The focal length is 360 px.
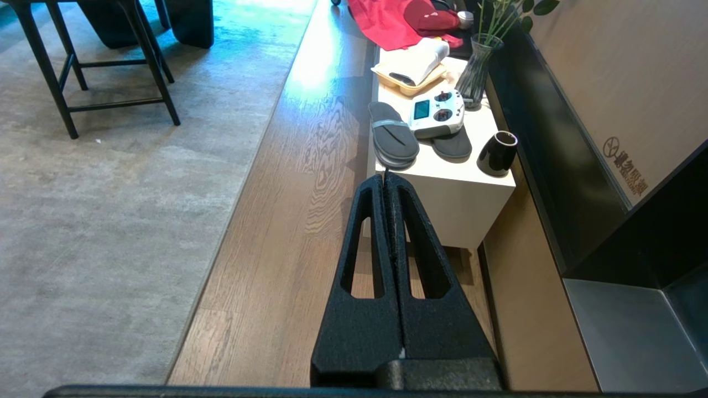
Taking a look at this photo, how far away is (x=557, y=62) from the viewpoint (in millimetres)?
932

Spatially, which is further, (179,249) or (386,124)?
(179,249)

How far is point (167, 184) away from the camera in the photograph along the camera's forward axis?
134.8cm

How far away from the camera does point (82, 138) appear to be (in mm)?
1471

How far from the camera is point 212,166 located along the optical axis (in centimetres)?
143.6

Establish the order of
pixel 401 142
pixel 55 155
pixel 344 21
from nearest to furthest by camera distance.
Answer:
1. pixel 401 142
2. pixel 55 155
3. pixel 344 21

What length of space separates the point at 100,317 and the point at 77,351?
0.312 feet

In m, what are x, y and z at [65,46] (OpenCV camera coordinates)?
(-1.204, -0.635, 1.475)

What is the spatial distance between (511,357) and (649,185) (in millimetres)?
576

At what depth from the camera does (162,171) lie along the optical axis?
1.39 metres

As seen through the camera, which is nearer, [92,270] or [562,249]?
[562,249]

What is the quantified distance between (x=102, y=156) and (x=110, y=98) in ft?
1.39

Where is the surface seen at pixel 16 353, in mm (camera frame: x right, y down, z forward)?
(-877, 406, 920)

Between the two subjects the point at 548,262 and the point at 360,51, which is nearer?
the point at 548,262

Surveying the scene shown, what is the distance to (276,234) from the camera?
4.104 feet

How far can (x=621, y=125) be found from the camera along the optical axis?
0.69m

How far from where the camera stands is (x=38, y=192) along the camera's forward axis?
1270mm

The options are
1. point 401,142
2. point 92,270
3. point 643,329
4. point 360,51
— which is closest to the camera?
point 643,329

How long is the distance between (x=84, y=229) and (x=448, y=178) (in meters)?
1.19

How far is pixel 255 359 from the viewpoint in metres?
0.97

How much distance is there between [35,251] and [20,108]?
0.86 meters

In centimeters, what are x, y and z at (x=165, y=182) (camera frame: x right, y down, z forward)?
(-72.3, -6.2, 135.6)

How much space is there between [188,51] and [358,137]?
1.18 metres
